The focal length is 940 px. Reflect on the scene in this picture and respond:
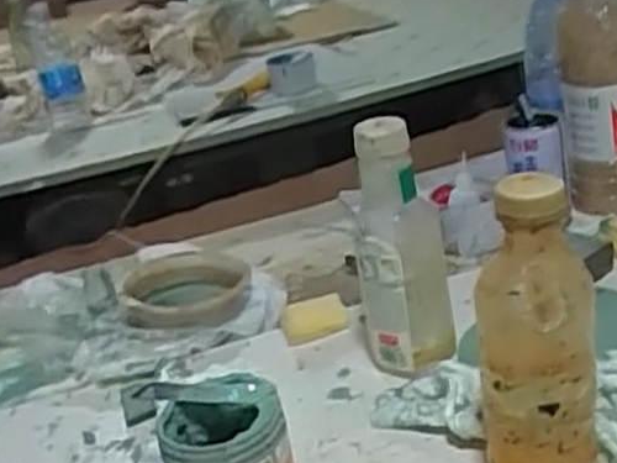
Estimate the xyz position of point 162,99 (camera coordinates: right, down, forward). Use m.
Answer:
(-0.272, -0.247, 1.786)

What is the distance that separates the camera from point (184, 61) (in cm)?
183.1

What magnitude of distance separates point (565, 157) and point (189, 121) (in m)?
0.722

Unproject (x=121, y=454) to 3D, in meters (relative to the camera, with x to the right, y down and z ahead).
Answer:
(-0.140, 0.168, 0.736)

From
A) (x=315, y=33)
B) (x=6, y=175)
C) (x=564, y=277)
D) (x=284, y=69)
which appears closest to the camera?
(x=564, y=277)

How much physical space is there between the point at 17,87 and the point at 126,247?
2.699ft

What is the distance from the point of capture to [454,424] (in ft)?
2.212

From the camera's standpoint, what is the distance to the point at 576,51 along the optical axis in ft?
3.083

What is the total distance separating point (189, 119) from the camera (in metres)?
1.551

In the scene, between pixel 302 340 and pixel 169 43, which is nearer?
pixel 302 340

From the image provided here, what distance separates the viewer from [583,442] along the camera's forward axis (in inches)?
22.75

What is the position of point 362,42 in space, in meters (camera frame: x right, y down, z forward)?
(0.121, -0.428, 2.123)

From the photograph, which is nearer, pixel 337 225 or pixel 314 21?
pixel 337 225

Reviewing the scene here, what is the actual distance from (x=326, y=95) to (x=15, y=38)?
0.820 metres

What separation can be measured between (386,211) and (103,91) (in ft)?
3.781

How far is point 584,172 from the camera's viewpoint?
1005 mm

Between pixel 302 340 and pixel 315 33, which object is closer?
pixel 302 340

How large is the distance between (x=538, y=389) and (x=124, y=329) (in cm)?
47.7

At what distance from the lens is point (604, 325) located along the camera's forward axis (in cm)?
78.8

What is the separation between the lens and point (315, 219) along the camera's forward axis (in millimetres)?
1157

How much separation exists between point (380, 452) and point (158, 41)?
1330 millimetres

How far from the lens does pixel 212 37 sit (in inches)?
73.53

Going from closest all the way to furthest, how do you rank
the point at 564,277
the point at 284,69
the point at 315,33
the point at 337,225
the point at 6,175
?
the point at 564,277 → the point at 337,225 → the point at 6,175 → the point at 284,69 → the point at 315,33
